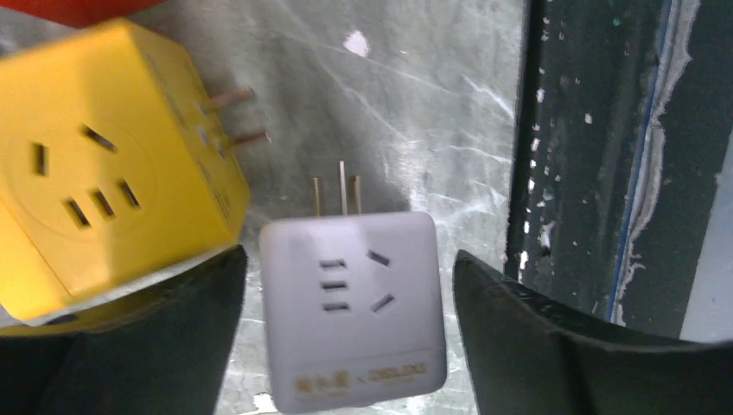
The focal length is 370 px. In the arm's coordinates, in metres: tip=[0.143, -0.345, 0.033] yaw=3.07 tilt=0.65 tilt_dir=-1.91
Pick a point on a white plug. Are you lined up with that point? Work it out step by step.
White plug: pixel (353, 309)
Going straight down, the gripper lands at: (350, 253)
Offset right in the picture: about -0.005 m
Offset up in the picture: about -0.004 m
Picture right, in the arm's axes = (cos(yaw), sin(yaw)) = (cos(3.07), sin(3.07)) = (-0.997, 0.072)
Picture up, in the arm's axes = (-sin(yaw), cos(yaw)) = (-0.072, -0.997)
Move = offset right * picture right + offset up * picture up = -0.005 * (-0.997, 0.072) + (-0.004) * (-0.072, -0.997) = (0.005, 0.004) m
Target = tip + move = (0.143, -0.345) + (0.005, 0.004) = (0.148, -0.341) m
Length of the move = sqrt(0.005^2 + 0.004^2) = 0.006 m
Lined up (within 0.02 m)? 0.006 < 0.02, so yes
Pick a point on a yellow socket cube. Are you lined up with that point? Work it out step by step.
Yellow socket cube: pixel (104, 207)
Going straight down, the gripper lands at: (350, 253)
Offset right in the picture: about -0.068 m
Offset up in the picture: about 0.031 m
Picture right, in the arm's axes = (cos(yaw), sin(yaw)) = (cos(3.07), sin(3.07)) = (-0.997, 0.072)
Picture up, in the arm's axes = (-sin(yaw), cos(yaw)) = (-0.072, -0.997)
Move = offset right * picture right + offset up * picture up = -0.068 * (-0.997, 0.072) + 0.031 * (-0.072, -0.997) = (0.066, -0.036) m
Target = tip + move = (0.143, -0.345) + (0.066, -0.036) = (0.209, -0.381) m
Length of the move = sqrt(0.066^2 + (-0.036)^2) = 0.075 m
Lined up (within 0.02 m)? 0.075 >= 0.02, so no
